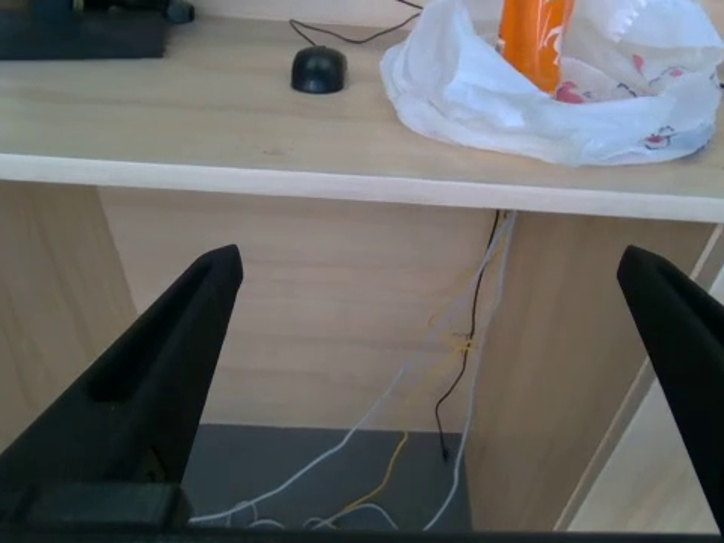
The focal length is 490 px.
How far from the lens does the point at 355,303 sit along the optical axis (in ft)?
3.299

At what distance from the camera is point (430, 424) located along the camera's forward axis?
3.926 feet

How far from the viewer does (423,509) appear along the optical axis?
3.571ft

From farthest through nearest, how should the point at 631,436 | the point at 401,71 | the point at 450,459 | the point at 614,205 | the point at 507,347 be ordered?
the point at 450,459
the point at 507,347
the point at 631,436
the point at 401,71
the point at 614,205

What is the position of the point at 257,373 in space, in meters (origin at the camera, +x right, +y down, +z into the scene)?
(-0.242, 0.238, 1.160)

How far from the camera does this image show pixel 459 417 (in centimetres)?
115.8

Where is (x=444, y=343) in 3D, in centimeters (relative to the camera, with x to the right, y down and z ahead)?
(17.2, 15.2, 102.5)

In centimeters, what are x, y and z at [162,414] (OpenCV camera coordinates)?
(-3.5, 2.5, 8.7)

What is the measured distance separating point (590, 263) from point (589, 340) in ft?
0.292

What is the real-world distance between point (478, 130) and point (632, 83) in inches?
9.29

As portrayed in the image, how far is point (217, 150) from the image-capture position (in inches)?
14.15

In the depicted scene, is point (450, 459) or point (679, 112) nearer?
point (679, 112)

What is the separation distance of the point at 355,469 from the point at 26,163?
38.88 inches

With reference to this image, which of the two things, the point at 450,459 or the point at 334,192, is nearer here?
the point at 334,192

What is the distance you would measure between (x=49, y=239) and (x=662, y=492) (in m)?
0.910

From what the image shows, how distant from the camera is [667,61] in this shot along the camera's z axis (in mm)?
461

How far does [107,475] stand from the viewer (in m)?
0.071

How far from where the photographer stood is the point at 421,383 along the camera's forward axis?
1.112m

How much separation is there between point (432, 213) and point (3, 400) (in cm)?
70.9

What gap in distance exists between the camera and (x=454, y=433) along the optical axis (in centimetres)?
119.1

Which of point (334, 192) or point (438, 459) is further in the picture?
point (438, 459)

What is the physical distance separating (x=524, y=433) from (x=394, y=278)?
0.367 meters

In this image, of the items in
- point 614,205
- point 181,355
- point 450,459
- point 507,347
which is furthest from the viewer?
point 450,459
